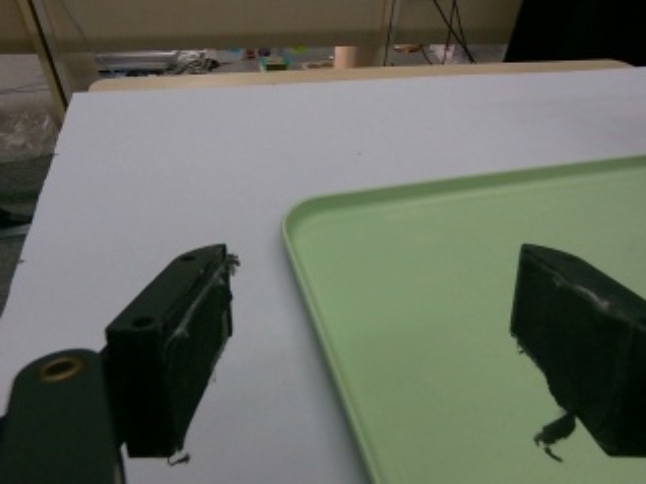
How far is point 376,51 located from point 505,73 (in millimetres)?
1194

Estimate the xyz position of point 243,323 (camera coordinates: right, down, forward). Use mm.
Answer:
(-42, 43, 233)

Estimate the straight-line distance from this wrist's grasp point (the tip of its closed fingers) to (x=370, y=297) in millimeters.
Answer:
137

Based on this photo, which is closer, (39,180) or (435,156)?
(435,156)

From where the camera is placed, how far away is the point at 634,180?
1.163 feet

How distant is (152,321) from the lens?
0.070 meters

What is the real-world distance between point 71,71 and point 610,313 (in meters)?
1.894

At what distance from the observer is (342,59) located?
1.671 metres

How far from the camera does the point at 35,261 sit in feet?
0.848

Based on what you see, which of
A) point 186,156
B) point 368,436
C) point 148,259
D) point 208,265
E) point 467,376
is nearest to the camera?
point 208,265

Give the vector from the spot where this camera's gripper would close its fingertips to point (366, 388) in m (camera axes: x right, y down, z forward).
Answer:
(0.006, 0.061, 0.091)

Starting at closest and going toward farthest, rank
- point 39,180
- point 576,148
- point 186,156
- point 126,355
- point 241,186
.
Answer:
point 126,355
point 241,186
point 186,156
point 576,148
point 39,180

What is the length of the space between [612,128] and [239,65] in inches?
58.74

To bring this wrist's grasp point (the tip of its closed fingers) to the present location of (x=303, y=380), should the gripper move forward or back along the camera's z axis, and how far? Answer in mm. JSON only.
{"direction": "forward", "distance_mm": 96}

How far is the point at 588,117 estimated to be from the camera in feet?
1.493

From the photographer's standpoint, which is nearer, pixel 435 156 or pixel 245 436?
pixel 245 436

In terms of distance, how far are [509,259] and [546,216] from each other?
0.204 feet

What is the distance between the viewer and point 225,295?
0.094 meters

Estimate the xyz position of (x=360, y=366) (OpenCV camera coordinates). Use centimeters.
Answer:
(1.8, 6.1, 21.3)

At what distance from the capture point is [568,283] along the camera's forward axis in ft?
0.277

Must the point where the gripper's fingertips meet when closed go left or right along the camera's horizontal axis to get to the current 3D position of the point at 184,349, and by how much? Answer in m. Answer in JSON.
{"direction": "left", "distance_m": 0.037}

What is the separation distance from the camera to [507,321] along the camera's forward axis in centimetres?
23.8

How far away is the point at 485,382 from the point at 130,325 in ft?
0.607

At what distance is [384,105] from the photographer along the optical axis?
45.4 cm

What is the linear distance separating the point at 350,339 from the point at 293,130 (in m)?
0.239

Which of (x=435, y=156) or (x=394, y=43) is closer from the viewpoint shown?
(x=435, y=156)

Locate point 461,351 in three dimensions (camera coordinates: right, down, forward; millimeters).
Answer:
(71, 56, 221)
